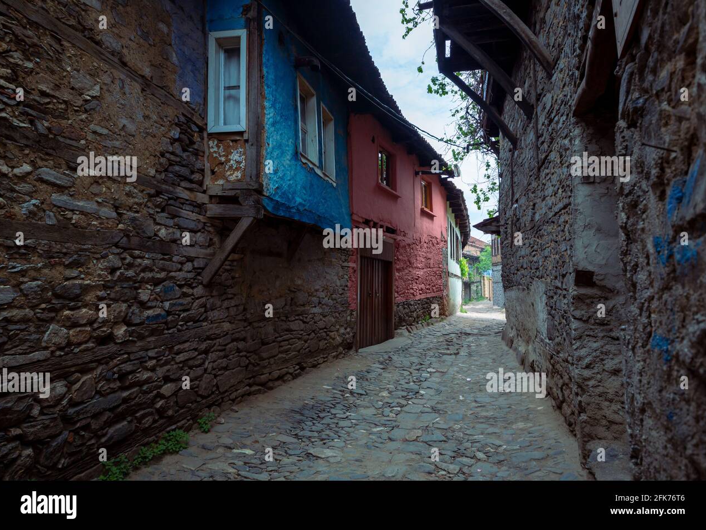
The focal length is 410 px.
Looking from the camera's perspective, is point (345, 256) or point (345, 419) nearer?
point (345, 419)

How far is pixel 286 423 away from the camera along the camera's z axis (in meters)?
4.34

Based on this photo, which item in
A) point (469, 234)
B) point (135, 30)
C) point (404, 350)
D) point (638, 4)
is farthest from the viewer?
point (469, 234)

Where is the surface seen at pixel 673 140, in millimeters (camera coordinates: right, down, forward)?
(1112, -432, 1432)

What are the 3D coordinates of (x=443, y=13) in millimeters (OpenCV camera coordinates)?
(1141, -3181, 5208)

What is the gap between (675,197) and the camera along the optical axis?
141 centimetres

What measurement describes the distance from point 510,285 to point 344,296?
2.99 metres

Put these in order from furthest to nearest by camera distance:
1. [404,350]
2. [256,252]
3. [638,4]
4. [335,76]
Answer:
[404,350] > [335,76] > [256,252] > [638,4]

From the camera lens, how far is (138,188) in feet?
11.6

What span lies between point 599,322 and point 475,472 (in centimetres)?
146

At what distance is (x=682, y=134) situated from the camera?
54.1 inches

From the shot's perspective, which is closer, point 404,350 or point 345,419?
point 345,419

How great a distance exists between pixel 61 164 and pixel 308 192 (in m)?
3.15

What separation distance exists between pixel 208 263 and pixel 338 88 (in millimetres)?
4539

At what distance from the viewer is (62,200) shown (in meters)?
2.87

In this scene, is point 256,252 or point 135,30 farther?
point 256,252

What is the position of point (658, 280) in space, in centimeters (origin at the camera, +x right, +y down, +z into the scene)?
(117, 6, 158)

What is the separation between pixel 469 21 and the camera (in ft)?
17.8

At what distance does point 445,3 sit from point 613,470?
532 cm

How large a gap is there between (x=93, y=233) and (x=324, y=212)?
360cm

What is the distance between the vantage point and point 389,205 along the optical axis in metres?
9.62

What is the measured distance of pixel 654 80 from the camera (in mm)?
1618

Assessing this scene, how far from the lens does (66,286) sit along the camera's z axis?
2864 mm
